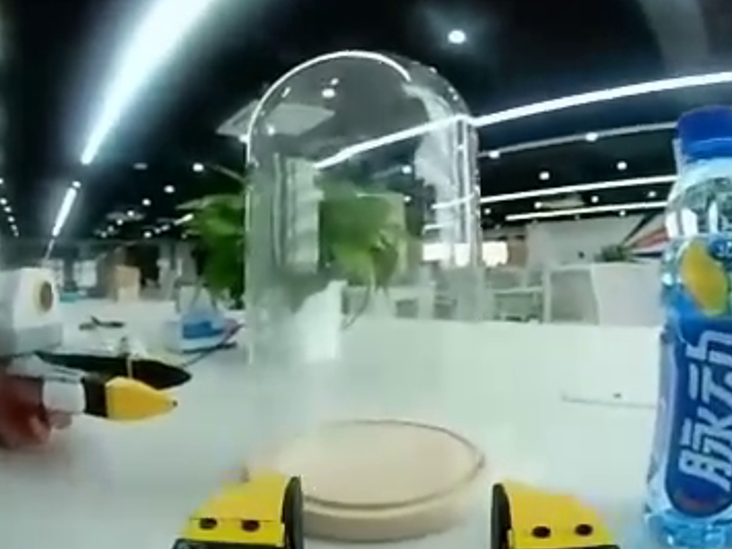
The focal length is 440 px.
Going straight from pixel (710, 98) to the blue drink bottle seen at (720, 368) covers 4.47 m.
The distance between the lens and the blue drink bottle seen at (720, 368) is 0.13 m.
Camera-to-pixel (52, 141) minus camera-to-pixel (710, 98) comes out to 0.77 m.
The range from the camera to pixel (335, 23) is 2.71 m.
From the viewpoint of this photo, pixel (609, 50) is 2.66 m away.
